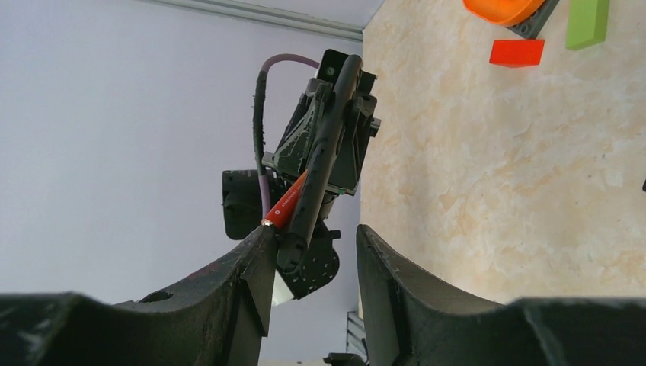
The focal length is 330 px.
Would the red block @ 514,52 make it through a 4.2 centimetres-wide passage?
Answer:
Yes.
How far away does the orange-red battery sit from the point where this was shot, in centimetres? Roughly is fine.
Answer:
15
How far away from the viewer does the red block @ 514,52 sit, in centimetres? Roughly is fine.
Answer:
35
Say how far the orange-red battery @ 279,216 is from the red block @ 514,52. I need it in centimetres. Roughly is fine.
Answer:
34
I'd like the distance from the camera to the green block @ 593,33. I need it in centimetres. Roughly is fine.
Answer:
28
